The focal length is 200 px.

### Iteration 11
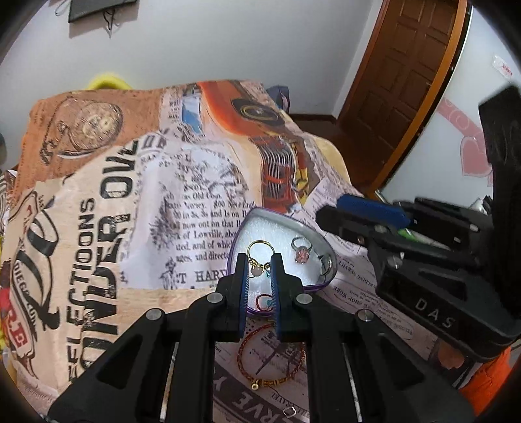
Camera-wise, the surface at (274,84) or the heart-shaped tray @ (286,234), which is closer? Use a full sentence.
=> Between the surface at (274,84) and the heart-shaped tray @ (286,234), the lens is nearest to the heart-shaped tray @ (286,234).
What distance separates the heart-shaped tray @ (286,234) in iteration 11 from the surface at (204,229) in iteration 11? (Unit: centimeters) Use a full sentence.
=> Measured point to point, the heart-shaped tray @ (286,234) in iteration 11 and the surface at (204,229) in iteration 11 are 8.1 cm apart.
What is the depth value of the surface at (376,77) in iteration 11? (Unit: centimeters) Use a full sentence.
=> From where the picture was taken, the surface at (376,77) in iteration 11 is about 130.8 cm away.

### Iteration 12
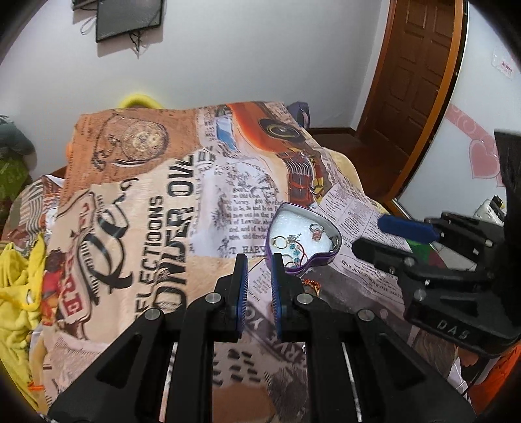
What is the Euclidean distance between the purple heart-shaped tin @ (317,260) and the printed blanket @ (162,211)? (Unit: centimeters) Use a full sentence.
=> The purple heart-shaped tin @ (317,260) and the printed blanket @ (162,211) sit about 22.1 cm from each other.
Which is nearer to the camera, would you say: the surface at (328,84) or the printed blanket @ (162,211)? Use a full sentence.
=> From the camera's viewpoint, the closer of the surface at (328,84) and the printed blanket @ (162,211) is the printed blanket @ (162,211).
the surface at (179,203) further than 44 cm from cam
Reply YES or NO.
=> NO
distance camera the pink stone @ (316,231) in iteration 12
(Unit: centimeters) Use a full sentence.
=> Seen from the camera, the pink stone @ (316,231) in iteration 12 lies at a depth of 26.6 cm.

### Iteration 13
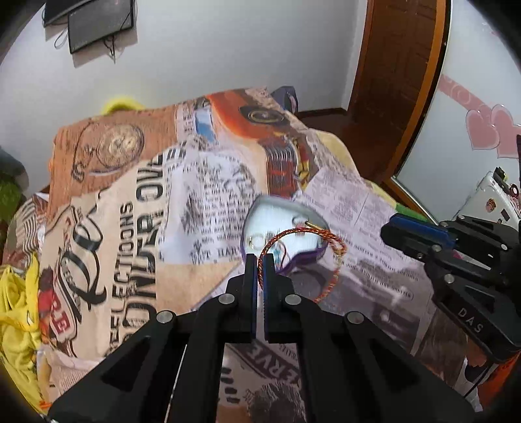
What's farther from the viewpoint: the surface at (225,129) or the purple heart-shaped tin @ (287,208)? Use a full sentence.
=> Of the surface at (225,129) and the purple heart-shaped tin @ (287,208), the one with the larger depth is the surface at (225,129).
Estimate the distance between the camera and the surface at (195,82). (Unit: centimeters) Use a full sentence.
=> The surface at (195,82) has a depth from the camera of 105.7 cm.
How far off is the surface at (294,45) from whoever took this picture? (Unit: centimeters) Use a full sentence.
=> From the lens, the surface at (294,45) is about 113.4 cm away.

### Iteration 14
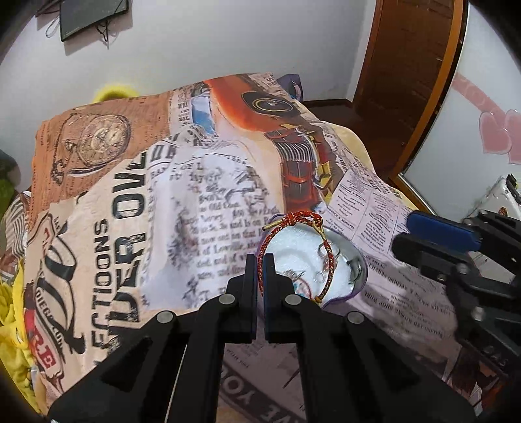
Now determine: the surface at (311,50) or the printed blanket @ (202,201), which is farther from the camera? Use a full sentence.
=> Of the two, the surface at (311,50) and the printed blanket @ (202,201), the farther is the surface at (311,50).
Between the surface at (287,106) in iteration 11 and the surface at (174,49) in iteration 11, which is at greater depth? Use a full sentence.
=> Given the surface at (287,106) in iteration 11 and the surface at (174,49) in iteration 11, the farther one from the lens is the surface at (287,106) in iteration 11.

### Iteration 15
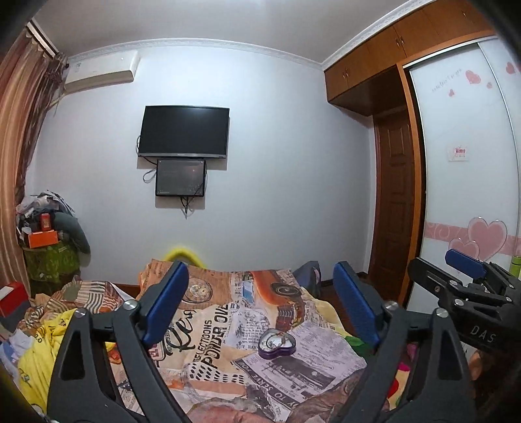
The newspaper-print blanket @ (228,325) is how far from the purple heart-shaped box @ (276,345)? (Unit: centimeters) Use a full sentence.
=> The real-world distance between the purple heart-shaped box @ (276,345) and the newspaper-print blanket @ (228,325) is approximately 16.1 cm.
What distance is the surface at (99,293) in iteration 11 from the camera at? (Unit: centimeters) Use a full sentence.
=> The surface at (99,293) in iteration 11 has a depth from the camera of 11.3 cm.
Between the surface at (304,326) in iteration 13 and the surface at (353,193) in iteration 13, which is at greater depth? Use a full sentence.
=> Of the surface at (304,326) in iteration 13 and the surface at (353,193) in iteration 13, the one with the larger depth is the surface at (353,193) in iteration 13.
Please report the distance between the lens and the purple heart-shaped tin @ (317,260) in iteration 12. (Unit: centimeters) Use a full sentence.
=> The purple heart-shaped tin @ (317,260) in iteration 12 has a depth from the camera of 24.2 cm.
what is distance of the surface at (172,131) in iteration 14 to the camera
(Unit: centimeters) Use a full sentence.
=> The image puts the surface at (172,131) in iteration 14 at a depth of 37.6 cm.
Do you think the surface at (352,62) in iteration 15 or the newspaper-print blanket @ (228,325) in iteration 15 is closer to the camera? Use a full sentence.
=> Between the surface at (352,62) in iteration 15 and the newspaper-print blanket @ (228,325) in iteration 15, the one closer to the camera is the newspaper-print blanket @ (228,325) in iteration 15.
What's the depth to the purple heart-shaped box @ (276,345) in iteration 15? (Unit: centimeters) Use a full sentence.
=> The depth of the purple heart-shaped box @ (276,345) in iteration 15 is 44.7 cm.
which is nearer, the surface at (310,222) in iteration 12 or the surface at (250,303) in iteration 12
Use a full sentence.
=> Comparing the surface at (310,222) in iteration 12 with the surface at (250,303) in iteration 12, the nearer to the camera is the surface at (250,303) in iteration 12.
